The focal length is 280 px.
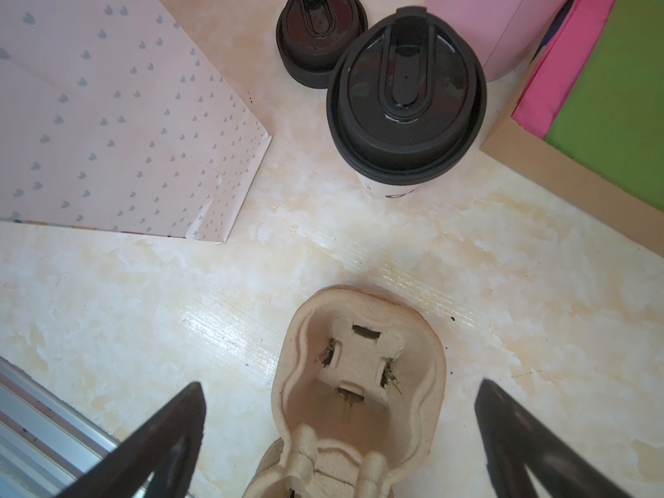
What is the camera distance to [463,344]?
252 mm

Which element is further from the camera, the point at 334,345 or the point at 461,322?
the point at 461,322

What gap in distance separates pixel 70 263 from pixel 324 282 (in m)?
0.27

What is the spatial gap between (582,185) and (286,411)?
0.28m

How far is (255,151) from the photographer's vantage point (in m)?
0.26

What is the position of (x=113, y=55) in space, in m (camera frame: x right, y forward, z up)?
(-0.093, 0.118, 0.077)

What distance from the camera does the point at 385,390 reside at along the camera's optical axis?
0.718 feet

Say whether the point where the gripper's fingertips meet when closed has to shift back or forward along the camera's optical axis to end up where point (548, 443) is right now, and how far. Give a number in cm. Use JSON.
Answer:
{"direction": "back", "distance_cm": 2.7}

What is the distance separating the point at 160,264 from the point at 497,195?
33.7 cm

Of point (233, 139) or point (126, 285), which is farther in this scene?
point (126, 285)

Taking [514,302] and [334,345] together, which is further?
[514,302]

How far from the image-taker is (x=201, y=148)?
19.2 cm

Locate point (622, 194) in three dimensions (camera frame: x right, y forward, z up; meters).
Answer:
(0.219, 0.204, 0.038)

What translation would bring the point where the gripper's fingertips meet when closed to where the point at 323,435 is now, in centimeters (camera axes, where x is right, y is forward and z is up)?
(-0.8, 9.2, -6.7)

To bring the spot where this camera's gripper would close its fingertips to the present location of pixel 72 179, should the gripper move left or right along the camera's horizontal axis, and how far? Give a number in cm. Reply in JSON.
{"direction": "left", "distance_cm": 11.8}

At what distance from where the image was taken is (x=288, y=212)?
10.89 inches

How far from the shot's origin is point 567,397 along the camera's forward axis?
24.1 centimetres

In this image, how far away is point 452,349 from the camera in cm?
25.3

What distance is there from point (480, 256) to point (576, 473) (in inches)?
8.41

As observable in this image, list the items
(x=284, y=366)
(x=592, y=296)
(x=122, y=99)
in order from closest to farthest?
1. (x=122, y=99)
2. (x=284, y=366)
3. (x=592, y=296)

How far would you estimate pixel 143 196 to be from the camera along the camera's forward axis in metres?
0.17

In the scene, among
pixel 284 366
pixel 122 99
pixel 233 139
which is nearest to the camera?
pixel 122 99

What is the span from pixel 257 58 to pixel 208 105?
0.479ft

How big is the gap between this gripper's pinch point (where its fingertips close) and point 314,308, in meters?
0.09

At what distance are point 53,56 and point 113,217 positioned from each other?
0.244ft

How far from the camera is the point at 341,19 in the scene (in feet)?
0.83

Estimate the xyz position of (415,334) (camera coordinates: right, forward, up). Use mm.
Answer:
(57, 190, -54)
